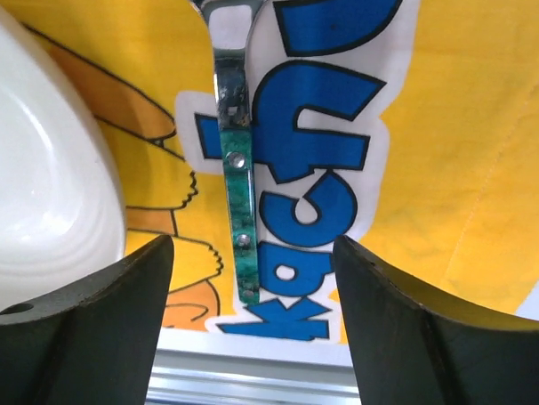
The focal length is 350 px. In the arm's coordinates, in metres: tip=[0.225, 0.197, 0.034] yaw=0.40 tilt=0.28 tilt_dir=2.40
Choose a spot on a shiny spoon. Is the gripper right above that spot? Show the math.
Shiny spoon: at (229, 4)
Where the gripper would land: (256, 222)
Error right in the picture ≈ -0.008 m
Error up in the picture ≈ 0.088 m
Picture right, in the arm's axes = (cos(yaw), sin(yaw)) = (cos(0.40), sin(0.40)) = (0.921, 0.389)
Picture up, in the arm's axes = (-sin(yaw), cos(yaw)) = (-0.389, 0.921)
Move = error right × picture right + error up × picture up = -0.008 × (0.921, 0.389) + 0.088 × (-0.389, 0.921) = (-0.042, 0.078) m
Goal = tip + move = (0.225, 0.197) + (-0.042, 0.078) = (0.183, 0.275) m
Length of the move = √((-0.042)² + 0.078²) = 0.089 m
Lined up (within 0.02 m)? 0.089 ≥ 0.02, so no
